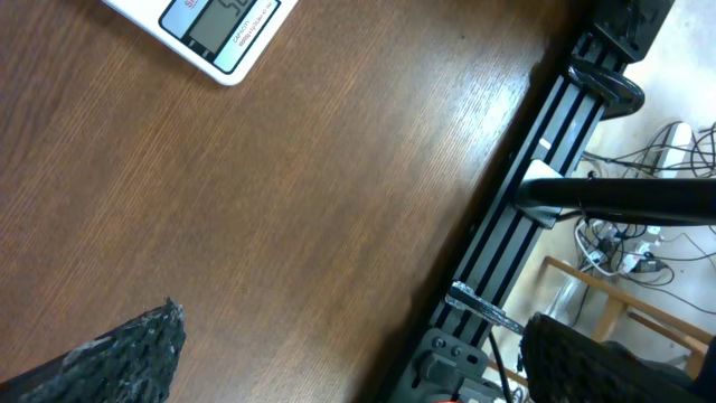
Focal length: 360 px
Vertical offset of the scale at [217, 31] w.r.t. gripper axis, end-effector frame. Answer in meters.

up 0.07

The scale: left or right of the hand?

left

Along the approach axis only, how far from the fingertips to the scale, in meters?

0.21

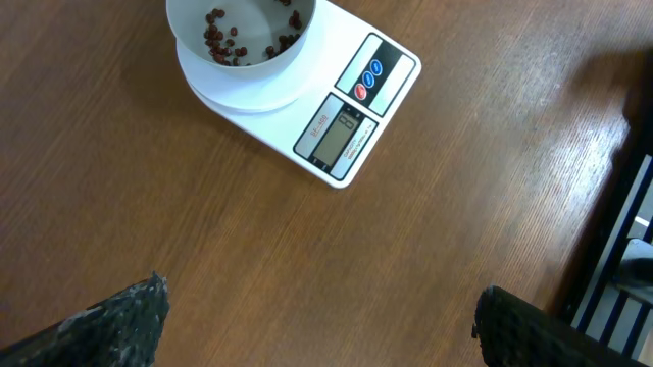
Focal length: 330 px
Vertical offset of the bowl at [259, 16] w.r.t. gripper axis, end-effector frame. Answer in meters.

up 0.08

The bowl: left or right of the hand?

left

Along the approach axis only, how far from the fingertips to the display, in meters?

0.23

